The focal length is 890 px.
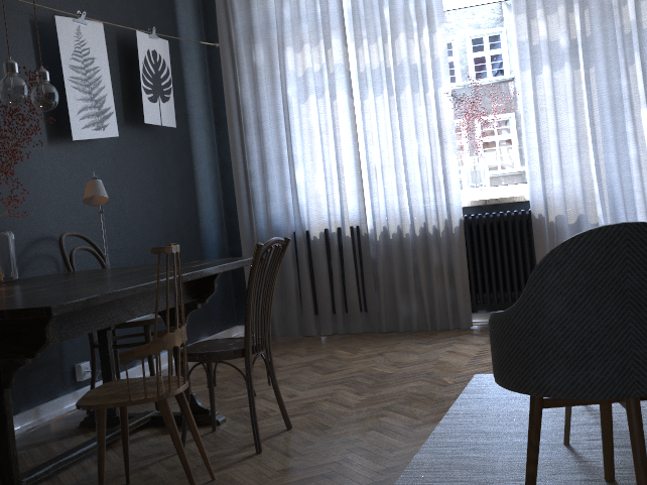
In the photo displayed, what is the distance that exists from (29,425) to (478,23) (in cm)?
389

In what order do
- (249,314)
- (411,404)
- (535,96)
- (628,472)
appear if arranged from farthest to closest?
(535,96)
(411,404)
(249,314)
(628,472)

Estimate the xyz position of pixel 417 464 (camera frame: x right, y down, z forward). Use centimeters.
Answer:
(32, 77, 310)

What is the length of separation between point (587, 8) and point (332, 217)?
210 centimetres

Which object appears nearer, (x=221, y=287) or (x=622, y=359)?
(x=622, y=359)

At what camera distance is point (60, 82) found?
4.82 m

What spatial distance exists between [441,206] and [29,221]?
268 cm

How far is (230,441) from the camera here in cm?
367

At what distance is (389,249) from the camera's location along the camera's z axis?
19.9 feet

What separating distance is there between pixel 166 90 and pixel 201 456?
9.59ft

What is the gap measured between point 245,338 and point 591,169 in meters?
2.96

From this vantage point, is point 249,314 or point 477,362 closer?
point 249,314

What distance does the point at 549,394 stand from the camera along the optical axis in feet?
7.92

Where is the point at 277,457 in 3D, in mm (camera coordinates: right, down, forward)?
(-173, 809, 3371)

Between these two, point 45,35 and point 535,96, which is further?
point 535,96

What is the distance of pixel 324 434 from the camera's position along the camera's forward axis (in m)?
3.64

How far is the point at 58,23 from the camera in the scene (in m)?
4.68

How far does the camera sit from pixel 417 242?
5940 millimetres

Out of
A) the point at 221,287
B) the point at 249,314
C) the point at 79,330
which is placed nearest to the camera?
the point at 79,330

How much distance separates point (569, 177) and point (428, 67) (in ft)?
3.80

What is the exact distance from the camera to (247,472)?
3216mm

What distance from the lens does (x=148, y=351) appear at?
112 inches

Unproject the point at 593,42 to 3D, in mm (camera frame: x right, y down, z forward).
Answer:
(1651, -1223, 5513)
